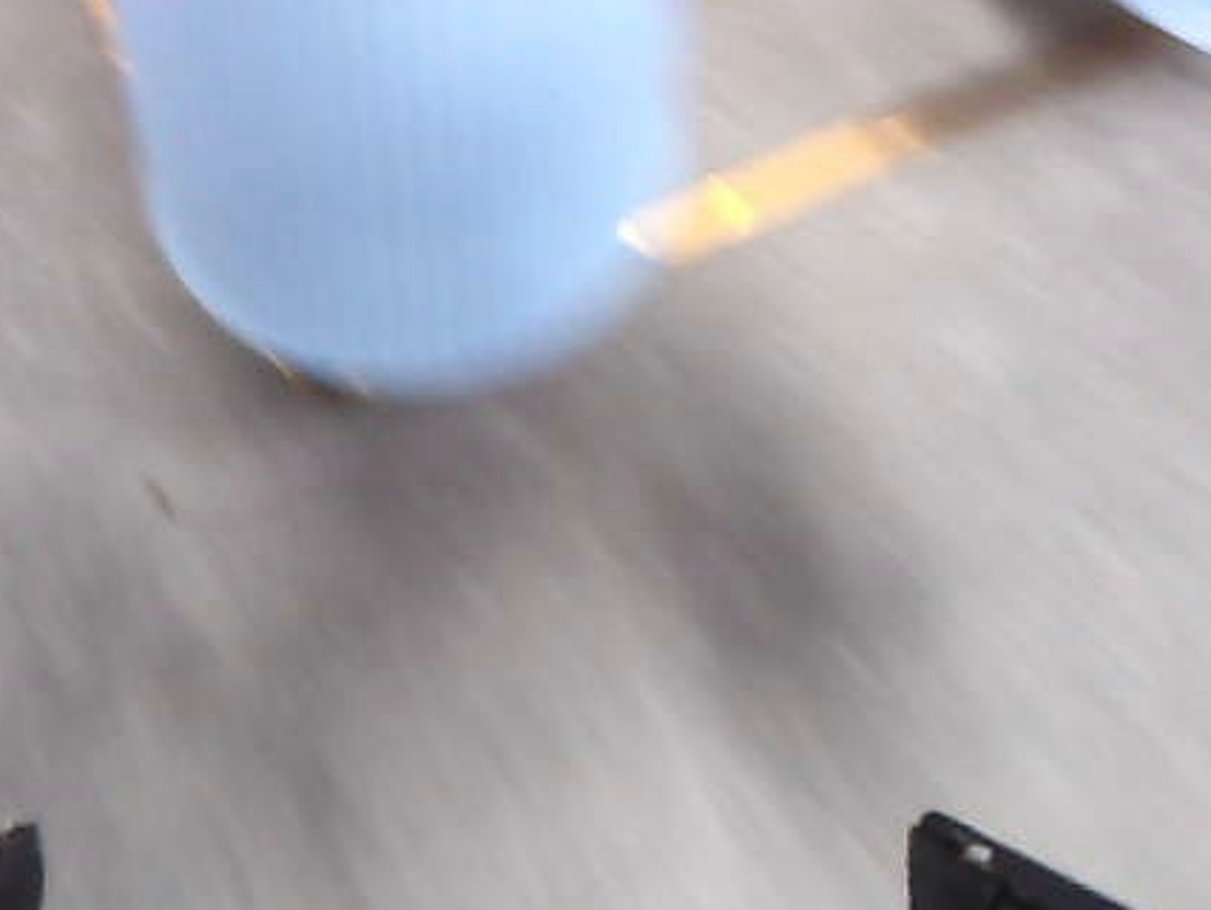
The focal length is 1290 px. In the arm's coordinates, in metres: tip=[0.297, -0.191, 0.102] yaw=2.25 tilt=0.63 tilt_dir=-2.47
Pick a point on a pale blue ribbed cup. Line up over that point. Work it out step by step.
Pale blue ribbed cup: pixel (405, 118)
Spot straight below the gripper: (481, 907)
Error right in the picture ≈ -0.008 m
Error up in the picture ≈ 0.091 m
Picture right, in the arm's axes = (cos(yaw), sin(yaw)) = (cos(2.25), sin(2.25)) = (-0.628, 0.778)
Picture up, in the arm's axes = (-sin(yaw), cos(yaw)) = (-0.778, -0.628)
Move = error right * picture right + error up * picture up = -0.008 * (-0.628, 0.778) + 0.091 * (-0.778, -0.628) = (-0.066, -0.063) m
Target = tip + move = (0.297, -0.191) + (-0.066, -0.063) = (0.231, -0.254) m
Length of the move = sqrt((-0.066)^2 + (-0.063)^2) = 0.091 m
Lined up before moving (within 0.02 m)? 0.091 >= 0.02, so no
